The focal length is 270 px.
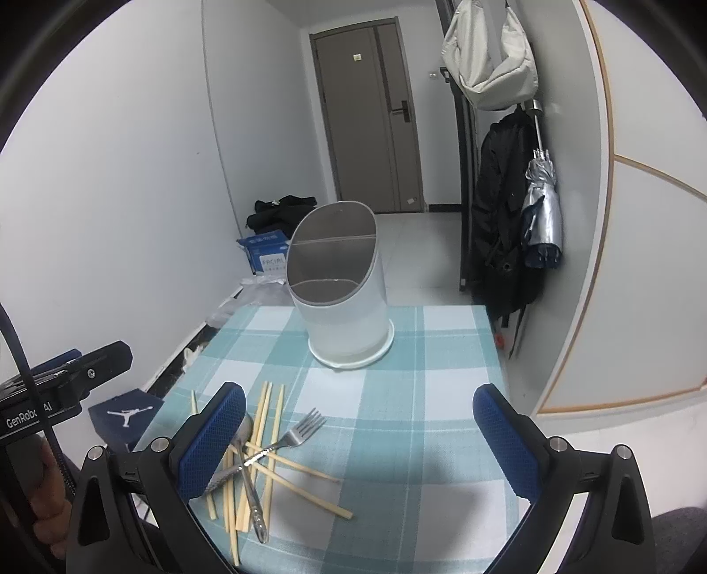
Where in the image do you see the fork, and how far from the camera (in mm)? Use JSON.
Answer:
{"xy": [300, 434], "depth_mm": 258}

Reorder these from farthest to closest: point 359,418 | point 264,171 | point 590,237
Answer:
point 264,171
point 590,237
point 359,418

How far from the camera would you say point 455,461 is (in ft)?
0.686

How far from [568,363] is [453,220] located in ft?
6.338

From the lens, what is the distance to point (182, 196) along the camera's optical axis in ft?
3.023

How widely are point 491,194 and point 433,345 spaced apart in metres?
0.317

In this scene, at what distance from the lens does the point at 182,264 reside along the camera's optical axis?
0.973 meters

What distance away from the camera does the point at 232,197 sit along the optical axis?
4.072 feet

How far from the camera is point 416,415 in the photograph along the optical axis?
261 millimetres

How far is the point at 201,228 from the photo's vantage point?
3.487 feet

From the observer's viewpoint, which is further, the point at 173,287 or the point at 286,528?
the point at 173,287

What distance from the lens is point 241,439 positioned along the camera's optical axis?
0.248 meters

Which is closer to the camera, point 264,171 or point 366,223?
point 366,223

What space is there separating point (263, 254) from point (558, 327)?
53.76 inches

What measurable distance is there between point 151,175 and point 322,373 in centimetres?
106.5

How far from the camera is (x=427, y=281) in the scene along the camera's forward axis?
1.307 metres

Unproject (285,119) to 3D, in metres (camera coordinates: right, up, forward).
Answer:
(-0.573, 1.405, 1.645)

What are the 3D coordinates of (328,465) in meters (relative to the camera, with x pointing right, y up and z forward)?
(-0.032, -0.150, 0.226)
